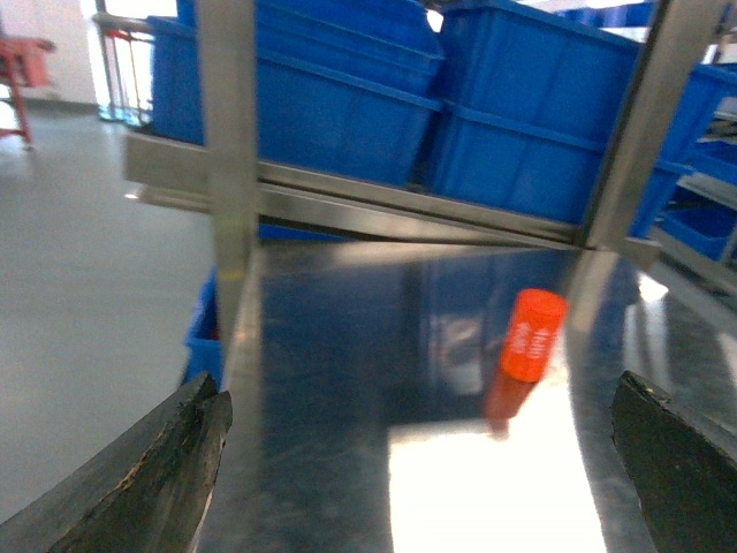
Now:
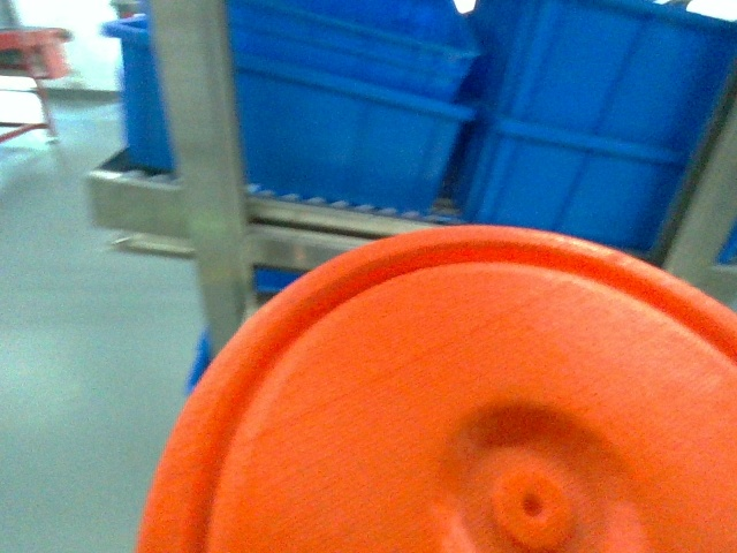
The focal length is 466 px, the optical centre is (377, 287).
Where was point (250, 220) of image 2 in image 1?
[258, 179]
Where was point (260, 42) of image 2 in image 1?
[271, 38]
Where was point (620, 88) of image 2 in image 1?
[552, 88]
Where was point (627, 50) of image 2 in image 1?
[556, 59]
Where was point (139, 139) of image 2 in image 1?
[164, 115]
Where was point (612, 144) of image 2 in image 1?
[547, 133]
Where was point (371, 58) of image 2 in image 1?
[359, 56]
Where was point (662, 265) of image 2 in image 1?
[588, 234]
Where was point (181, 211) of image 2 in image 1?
[201, 168]
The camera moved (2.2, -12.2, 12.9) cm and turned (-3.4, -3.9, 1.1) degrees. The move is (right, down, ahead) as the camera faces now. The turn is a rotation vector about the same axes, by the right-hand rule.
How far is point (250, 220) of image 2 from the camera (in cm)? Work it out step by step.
Same point in image 1: (258, 179)
Lens distortion: small
With the camera's turn undone = (258, 179) rotated by (3.4, 3.9, -1.1) degrees = (287, 153)
Parallax in y = 153 - 220 = -67 px
Pixels from centre = 153 - 287 = -134 px
Depth = (focal length · move down - pixels from centre · move ahead) / parallax = (466 · (-12.2) - (-134) · 12.9) / (-67) = (-5685.2 - (-1728.6)) / (-67) = -3956.6 / (-67) = 59.1 cm
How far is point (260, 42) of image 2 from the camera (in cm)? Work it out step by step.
Same point in image 1: (271, 38)
Lens distortion: small
With the camera's turn undone = (271, 38) rotated by (3.4, 3.9, -1.1) degrees = (296, 7)
Parallax in x = 296 - 260 = 36 px
Pixels from centre = 296 - 377 = -81 px
Depth = (focal length · move right - pixels from centre · move ahead) / parallax = (466 · 2.2 - (-81) · 12.9) / 36 = (1025.2 - (-1044.9)) / 36 = 2070.1 / 36 = 57.5 cm
